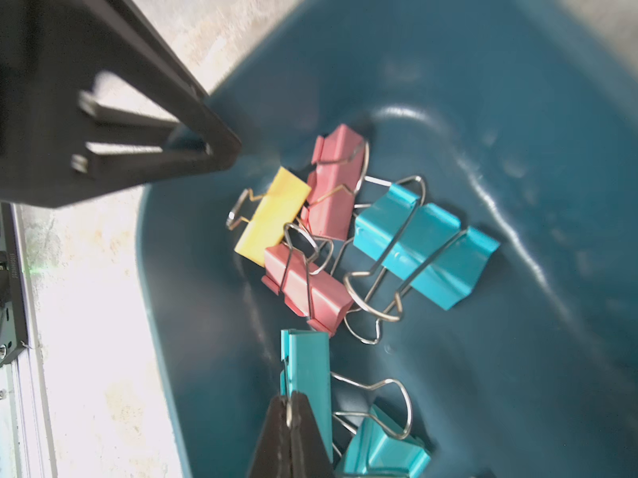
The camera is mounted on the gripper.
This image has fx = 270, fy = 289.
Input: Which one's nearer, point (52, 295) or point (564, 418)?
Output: point (564, 418)
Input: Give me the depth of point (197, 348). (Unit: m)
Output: 0.128
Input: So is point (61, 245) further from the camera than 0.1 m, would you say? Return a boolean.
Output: true
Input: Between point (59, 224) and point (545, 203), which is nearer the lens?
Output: point (545, 203)
